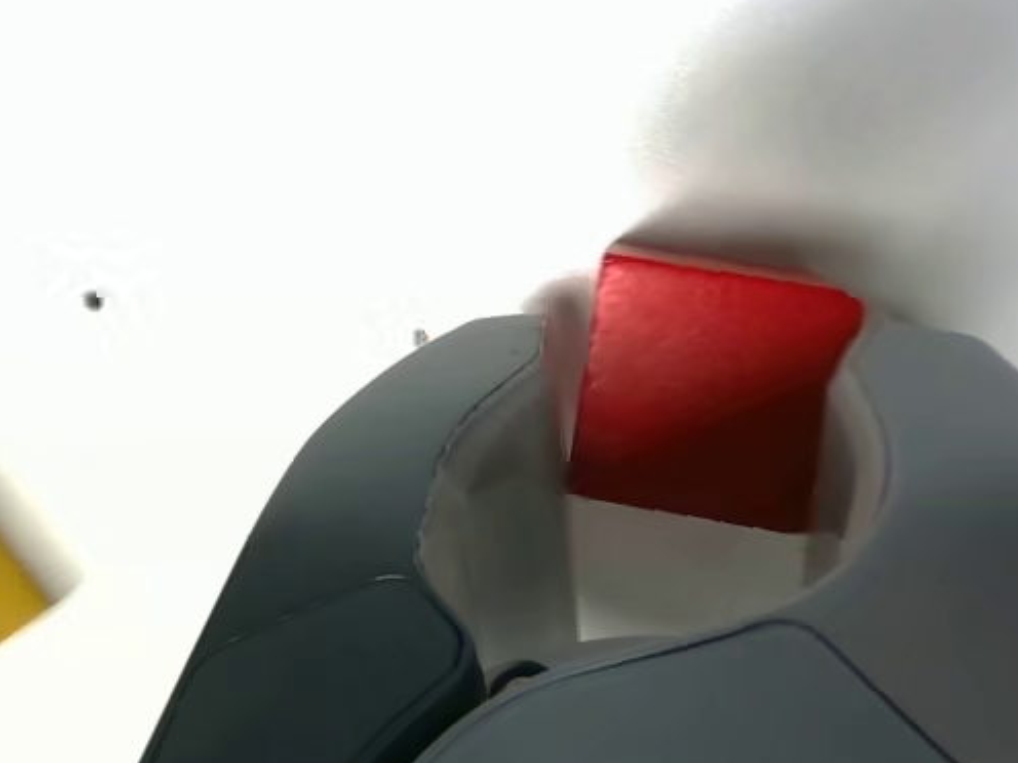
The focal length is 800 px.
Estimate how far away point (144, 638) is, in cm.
19.4
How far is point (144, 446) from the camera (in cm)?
18.2
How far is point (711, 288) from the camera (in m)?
0.12
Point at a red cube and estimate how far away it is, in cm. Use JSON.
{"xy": [711, 386], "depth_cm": 11.9}
